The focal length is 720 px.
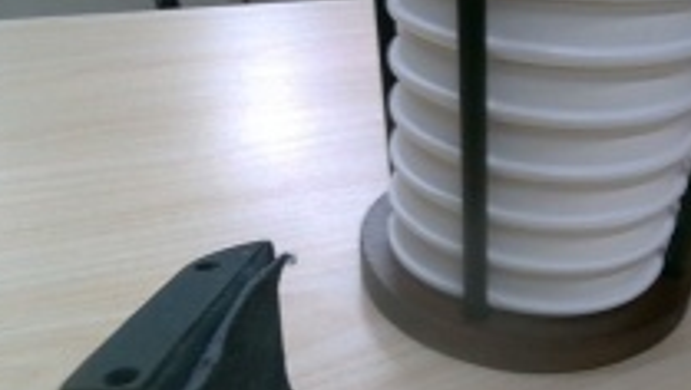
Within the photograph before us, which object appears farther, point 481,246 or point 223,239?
point 223,239

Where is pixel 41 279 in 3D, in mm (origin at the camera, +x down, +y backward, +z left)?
(26, -235, 91)

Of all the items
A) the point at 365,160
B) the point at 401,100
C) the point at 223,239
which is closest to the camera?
the point at 401,100

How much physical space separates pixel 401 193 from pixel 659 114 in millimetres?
73

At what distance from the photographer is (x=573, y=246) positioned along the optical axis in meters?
0.180

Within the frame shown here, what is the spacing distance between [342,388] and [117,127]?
0.636 feet

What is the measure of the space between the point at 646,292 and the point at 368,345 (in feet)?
0.271

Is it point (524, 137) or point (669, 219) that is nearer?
point (524, 137)

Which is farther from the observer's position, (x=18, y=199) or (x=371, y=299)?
(x=18, y=199)

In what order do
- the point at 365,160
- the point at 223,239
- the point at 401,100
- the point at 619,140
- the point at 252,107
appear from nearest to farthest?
the point at 619,140 → the point at 401,100 → the point at 223,239 → the point at 365,160 → the point at 252,107

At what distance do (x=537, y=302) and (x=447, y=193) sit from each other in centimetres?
3.9

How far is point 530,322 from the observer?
0.618 feet

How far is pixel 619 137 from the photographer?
0.166 metres

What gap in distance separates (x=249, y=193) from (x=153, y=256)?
49mm

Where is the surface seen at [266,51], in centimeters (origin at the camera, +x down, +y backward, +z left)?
(-8.2, -43.0, 4.3)

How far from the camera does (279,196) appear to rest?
27.8 cm

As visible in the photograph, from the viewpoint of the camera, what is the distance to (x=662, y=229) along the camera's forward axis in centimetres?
19.2

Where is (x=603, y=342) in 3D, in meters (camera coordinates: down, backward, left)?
(0.040, -0.185, -0.070)

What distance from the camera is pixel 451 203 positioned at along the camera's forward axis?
7.20 inches

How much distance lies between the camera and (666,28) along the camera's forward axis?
156mm

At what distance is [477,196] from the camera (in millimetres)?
173

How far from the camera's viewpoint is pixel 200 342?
0.262 ft

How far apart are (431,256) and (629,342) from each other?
0.060 metres
